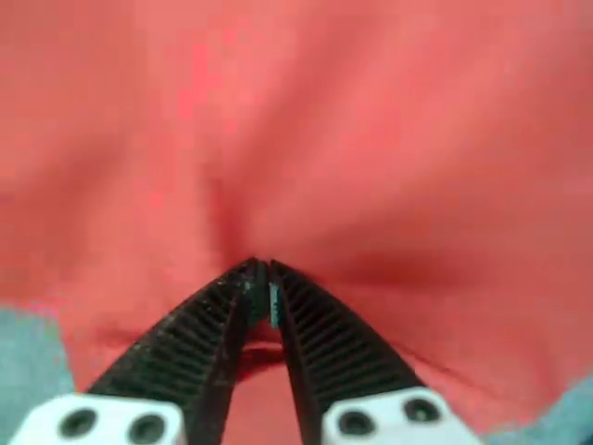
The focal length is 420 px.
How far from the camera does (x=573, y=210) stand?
0.369 feet

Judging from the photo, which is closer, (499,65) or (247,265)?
(499,65)

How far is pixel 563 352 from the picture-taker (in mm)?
138

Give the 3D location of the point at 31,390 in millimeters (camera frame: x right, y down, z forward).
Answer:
(-98, 65, 159)

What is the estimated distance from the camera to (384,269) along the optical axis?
0.428 feet

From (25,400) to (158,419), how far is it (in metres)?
0.125

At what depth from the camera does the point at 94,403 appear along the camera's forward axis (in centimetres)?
7.5

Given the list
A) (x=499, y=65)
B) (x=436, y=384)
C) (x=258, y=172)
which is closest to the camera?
(x=499, y=65)

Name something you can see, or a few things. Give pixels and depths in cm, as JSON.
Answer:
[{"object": "red shirt", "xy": [323, 120], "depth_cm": 11.5}]

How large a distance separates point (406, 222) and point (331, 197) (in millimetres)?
23

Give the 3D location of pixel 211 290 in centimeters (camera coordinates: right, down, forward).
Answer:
(-2.2, 2.0, 11.4)

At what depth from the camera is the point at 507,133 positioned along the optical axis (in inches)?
4.26

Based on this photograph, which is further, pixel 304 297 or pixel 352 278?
pixel 352 278

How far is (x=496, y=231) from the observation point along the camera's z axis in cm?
11.9

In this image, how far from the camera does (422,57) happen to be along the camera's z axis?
0.107 meters

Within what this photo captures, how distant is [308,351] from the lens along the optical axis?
0.093 metres

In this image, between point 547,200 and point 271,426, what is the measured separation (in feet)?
0.408

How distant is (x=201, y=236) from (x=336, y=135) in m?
0.054
